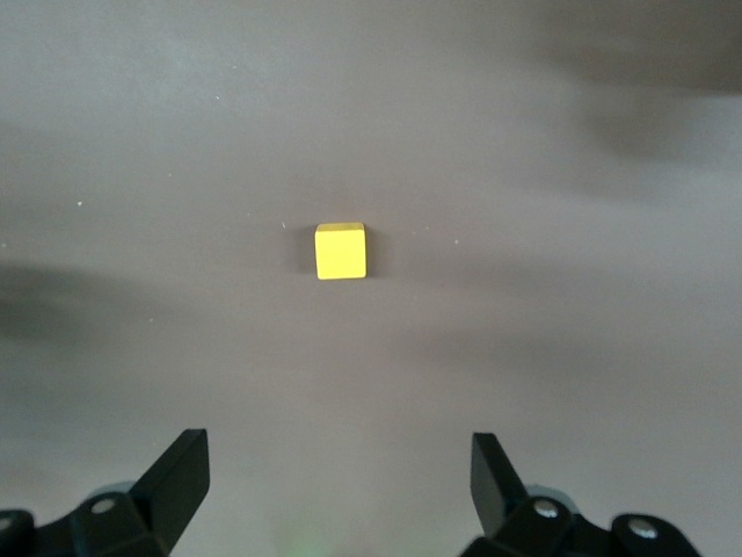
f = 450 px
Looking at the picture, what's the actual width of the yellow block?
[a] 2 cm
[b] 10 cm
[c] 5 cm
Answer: [c]
